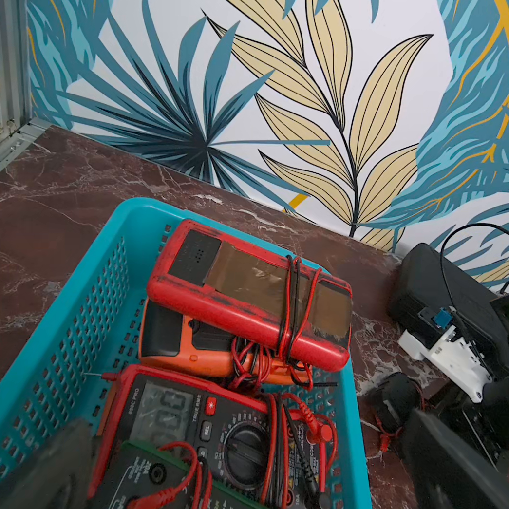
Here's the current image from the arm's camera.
Operator: Is the gap between the fingertips and the orange multimeter located at [184, 345] smaller than 9.3 cm?
Robot: no
Operator: fingertips to the red multimeter located at [219, 278] under 9.6 cm?
Robot: no
